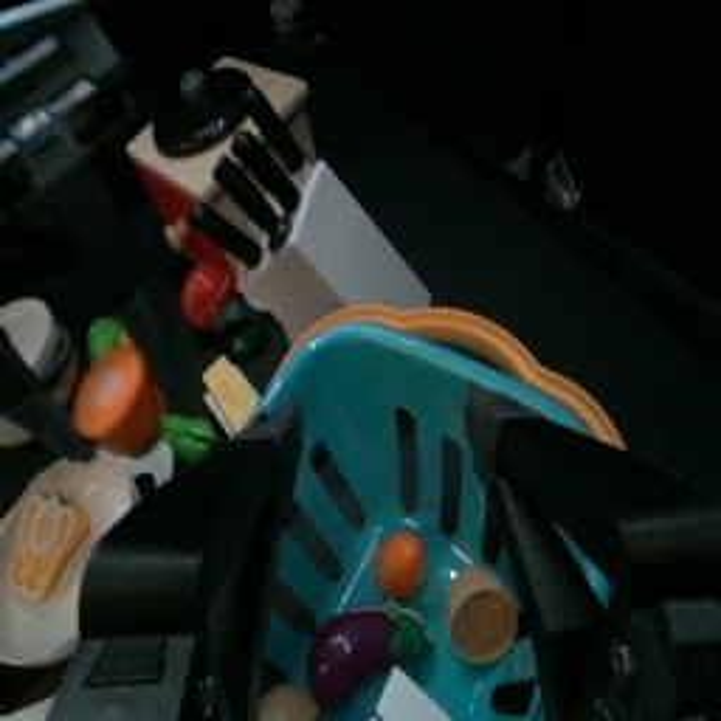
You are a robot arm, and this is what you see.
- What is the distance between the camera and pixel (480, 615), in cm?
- 26.5 cm
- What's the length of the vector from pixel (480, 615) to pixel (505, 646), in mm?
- 19 mm
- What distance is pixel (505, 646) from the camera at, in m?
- 0.260 m
